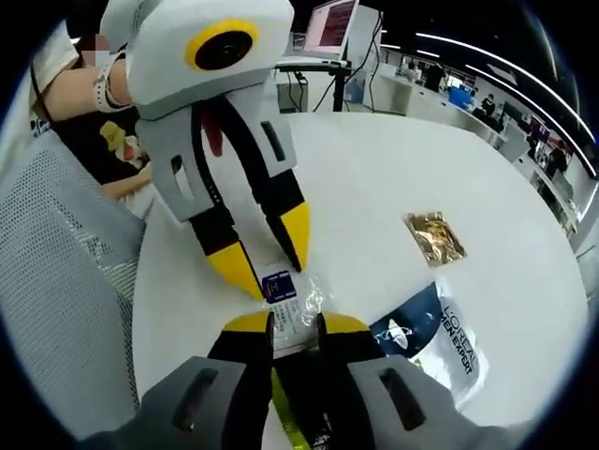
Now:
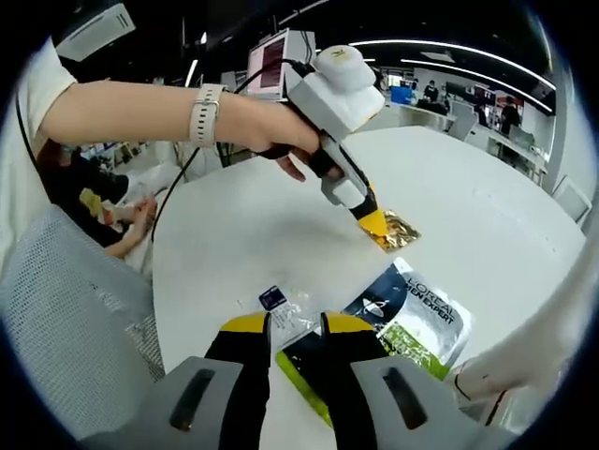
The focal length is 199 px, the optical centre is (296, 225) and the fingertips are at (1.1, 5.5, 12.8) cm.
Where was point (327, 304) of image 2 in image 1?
[344, 310]
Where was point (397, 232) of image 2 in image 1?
[444, 243]
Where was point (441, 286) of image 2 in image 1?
[472, 324]
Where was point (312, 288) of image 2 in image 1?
[333, 287]
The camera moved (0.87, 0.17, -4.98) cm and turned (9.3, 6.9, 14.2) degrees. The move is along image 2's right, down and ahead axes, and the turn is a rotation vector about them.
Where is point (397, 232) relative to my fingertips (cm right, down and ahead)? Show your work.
Same point in image 1: (444, 243)
Lens distortion: too large to triangulate
Depth by eye ≈ 22.9 cm
Right of the camera ≈ 12.8 cm
Down from the camera ≈ 0.9 cm
Offset = (right, down, depth) - fingertips = (12.8, 0.9, 22.9) - (1.1, 5.5, 12.8) = (11.7, -4.6, 10.1) cm
Between the fingers? no
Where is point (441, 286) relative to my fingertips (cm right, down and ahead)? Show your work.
Same point in image 1: (472, 324)
Lens distortion: too large to triangulate
Depth by eye ≈ 16.0 cm
Right of the camera ≈ 15.1 cm
Down from the camera ≈ 6.3 cm
Offset = (right, down, depth) - fingertips = (15.1, 6.3, 16.0) - (1.1, 5.5, 12.8) = (14.0, 0.8, 3.2) cm
Between the fingers? no
